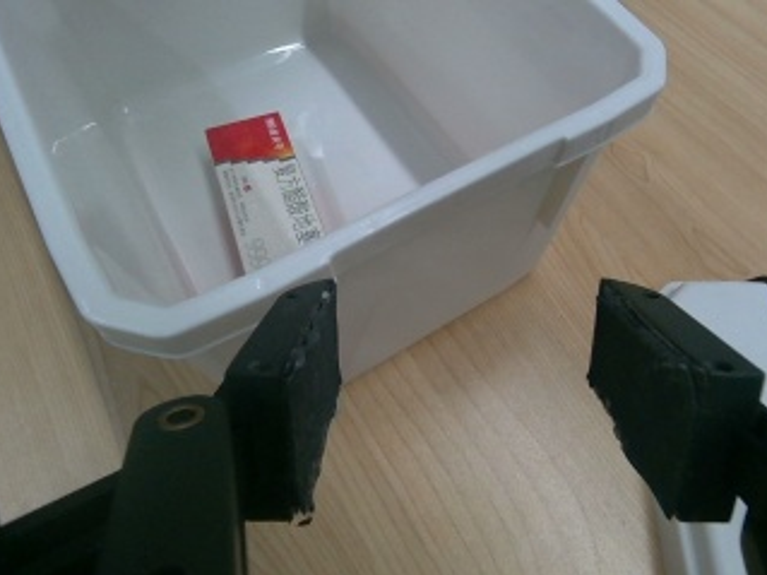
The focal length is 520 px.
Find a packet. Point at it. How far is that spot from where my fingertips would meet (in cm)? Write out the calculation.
Where the fingertips would meet: pixel (463, 318), depth ≈ 11.2 cm
Packet: pixel (268, 191), depth ≈ 25.5 cm
Forward = object depth − fingertip depth = 25.5 − 11.2 = 14.3 cm
Right of the fingertips ≈ -8.4 cm
Down from the fingertips ≈ -5.4 cm
Distance = √(forward² + right² + down²) = √(14.3² + (-8.4)² + (-5.4)²) = 17.4 cm
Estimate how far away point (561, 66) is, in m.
0.199
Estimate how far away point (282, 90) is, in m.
0.321
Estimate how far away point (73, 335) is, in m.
0.246
